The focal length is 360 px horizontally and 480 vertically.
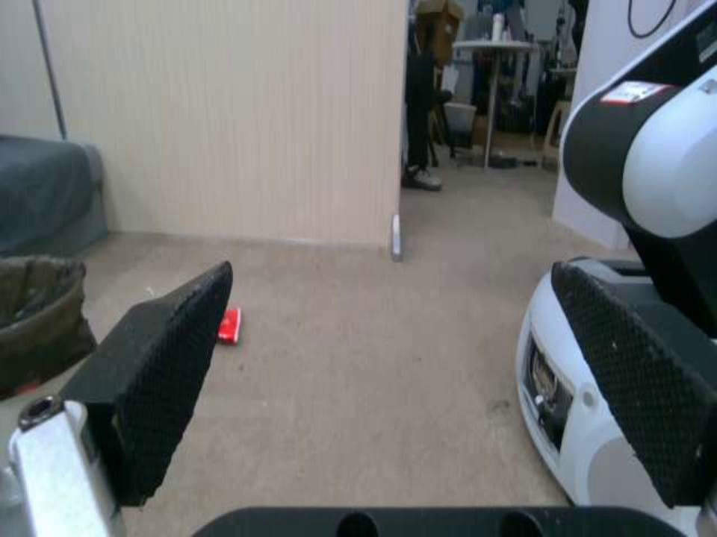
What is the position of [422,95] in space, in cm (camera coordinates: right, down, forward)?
(40.6, -83.1, 233.5)

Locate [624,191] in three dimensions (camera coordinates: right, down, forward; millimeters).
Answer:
(376, -81, 510)

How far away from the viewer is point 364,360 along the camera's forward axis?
0.899m

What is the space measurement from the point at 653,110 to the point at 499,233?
1.251m

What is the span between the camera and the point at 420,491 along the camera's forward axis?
0.607m

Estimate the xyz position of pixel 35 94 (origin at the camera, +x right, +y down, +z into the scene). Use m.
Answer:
(-1.252, -0.502, 1.395)

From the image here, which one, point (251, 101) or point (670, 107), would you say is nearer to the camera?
point (670, 107)

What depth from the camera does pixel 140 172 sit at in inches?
58.63

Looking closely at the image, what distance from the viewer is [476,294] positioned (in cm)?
119.9

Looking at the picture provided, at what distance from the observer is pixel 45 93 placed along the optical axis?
139.1cm

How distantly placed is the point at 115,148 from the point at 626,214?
168.9 cm

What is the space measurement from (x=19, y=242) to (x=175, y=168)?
54.2cm

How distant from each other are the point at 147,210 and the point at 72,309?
1119 millimetres

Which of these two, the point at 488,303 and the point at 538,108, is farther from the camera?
the point at 538,108

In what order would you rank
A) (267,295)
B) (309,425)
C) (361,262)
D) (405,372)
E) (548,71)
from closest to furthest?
(309,425)
(405,372)
(267,295)
(361,262)
(548,71)

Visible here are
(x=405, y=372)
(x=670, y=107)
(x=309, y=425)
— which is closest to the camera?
(x=670, y=107)

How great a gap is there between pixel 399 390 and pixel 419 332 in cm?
22.1

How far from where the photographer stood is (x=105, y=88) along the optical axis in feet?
4.530

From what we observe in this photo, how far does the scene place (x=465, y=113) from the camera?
362.7cm

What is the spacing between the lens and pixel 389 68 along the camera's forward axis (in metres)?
1.321

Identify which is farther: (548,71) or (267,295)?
(548,71)

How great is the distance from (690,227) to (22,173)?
1596 mm

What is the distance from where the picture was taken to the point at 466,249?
1.519 metres
